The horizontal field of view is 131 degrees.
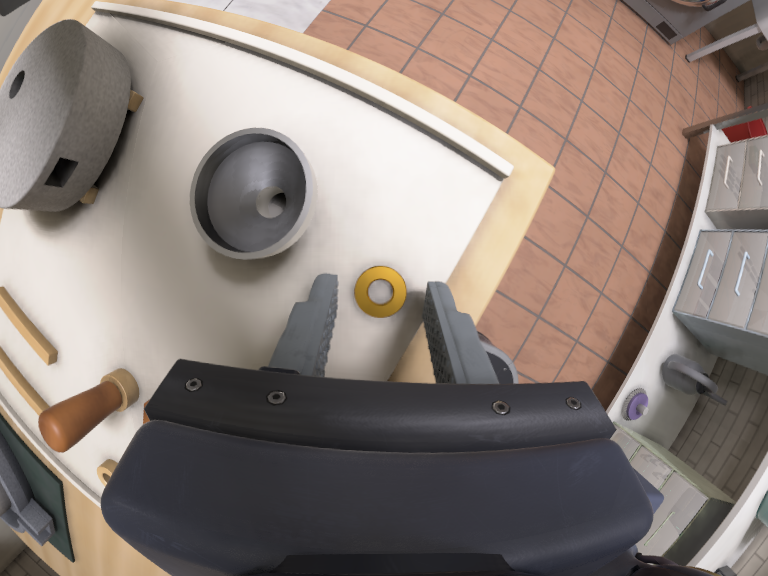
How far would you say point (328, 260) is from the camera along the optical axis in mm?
179

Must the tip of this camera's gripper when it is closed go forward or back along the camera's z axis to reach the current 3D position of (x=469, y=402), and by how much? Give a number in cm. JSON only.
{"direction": "back", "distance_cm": 9.2}

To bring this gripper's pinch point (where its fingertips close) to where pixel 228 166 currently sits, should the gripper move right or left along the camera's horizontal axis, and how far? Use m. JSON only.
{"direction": "left", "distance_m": 0.069}

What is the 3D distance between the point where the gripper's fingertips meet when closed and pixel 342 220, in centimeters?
4.7

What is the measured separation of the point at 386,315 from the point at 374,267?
0.026 metres

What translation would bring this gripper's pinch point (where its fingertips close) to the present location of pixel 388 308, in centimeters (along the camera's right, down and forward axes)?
(0.4, 0.7, 1.5)

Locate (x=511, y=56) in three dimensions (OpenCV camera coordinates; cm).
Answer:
(45.3, -82.2, 93.3)

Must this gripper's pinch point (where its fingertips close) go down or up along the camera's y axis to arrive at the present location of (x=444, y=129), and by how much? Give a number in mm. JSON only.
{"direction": "up", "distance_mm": 89}

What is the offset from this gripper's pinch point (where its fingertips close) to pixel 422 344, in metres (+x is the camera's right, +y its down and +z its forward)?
(0.024, 0.030, 0.031)

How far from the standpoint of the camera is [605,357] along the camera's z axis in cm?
108.0

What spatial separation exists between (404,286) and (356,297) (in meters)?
0.026

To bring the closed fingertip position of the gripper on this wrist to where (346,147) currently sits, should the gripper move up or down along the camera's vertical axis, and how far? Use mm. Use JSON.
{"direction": "up", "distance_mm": 81}

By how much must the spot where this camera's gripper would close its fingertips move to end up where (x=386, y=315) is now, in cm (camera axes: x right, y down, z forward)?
(0.3, 1.1, 1.5)

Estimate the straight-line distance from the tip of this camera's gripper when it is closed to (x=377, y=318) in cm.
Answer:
2.4

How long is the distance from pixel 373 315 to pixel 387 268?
2.6cm

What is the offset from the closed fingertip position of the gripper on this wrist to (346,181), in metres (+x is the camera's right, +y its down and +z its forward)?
(-0.019, -0.061, 0.011)

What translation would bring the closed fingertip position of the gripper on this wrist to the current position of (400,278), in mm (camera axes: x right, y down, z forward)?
(10, -9, 13)

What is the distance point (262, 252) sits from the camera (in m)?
0.124

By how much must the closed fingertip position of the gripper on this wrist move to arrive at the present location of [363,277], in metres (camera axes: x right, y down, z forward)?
(-0.009, -0.009, 0.012)

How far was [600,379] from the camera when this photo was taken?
1.091 meters
